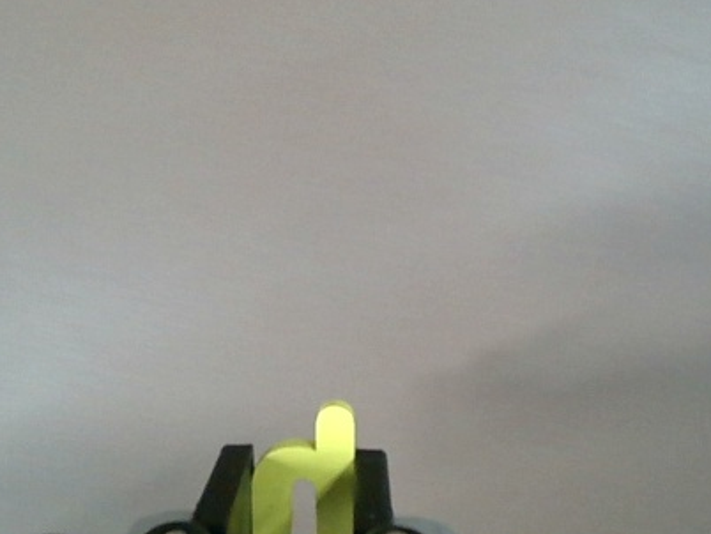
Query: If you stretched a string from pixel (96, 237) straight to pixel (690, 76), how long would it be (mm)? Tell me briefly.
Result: Approximately 242 mm.
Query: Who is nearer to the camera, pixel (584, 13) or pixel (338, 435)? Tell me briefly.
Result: Pixel (338, 435), I think.
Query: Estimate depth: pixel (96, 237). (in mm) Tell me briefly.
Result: Pixel (96, 237) sits about 276 mm away.
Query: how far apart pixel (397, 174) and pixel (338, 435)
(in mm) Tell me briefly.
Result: My estimate is 140 mm.
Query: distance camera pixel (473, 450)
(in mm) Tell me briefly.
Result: Roughly 265 mm.
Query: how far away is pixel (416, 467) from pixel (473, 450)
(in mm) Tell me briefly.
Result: Approximately 23 mm.
